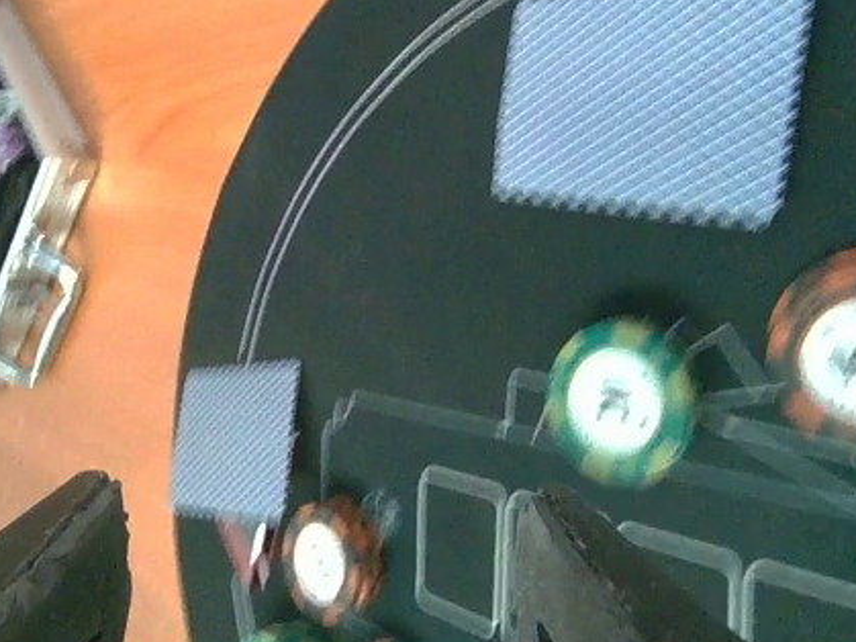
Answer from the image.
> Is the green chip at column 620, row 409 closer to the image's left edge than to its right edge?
no
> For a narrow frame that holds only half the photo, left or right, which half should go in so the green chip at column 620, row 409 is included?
right
